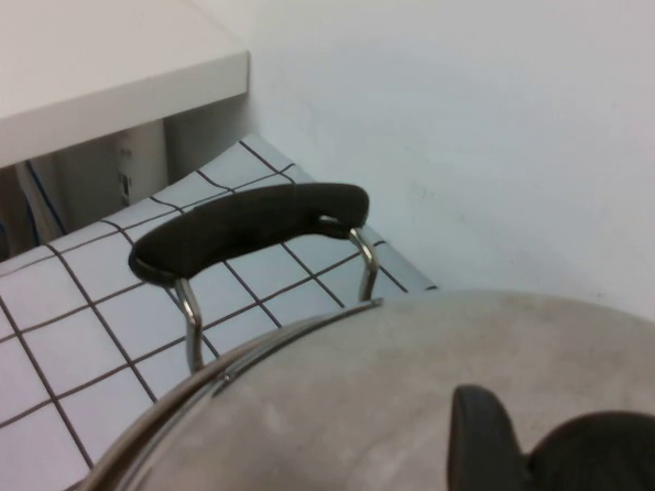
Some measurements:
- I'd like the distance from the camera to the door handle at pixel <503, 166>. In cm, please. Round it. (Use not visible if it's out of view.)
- not visible
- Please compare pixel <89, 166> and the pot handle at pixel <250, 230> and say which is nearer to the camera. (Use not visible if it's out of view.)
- the pot handle at pixel <250, 230>
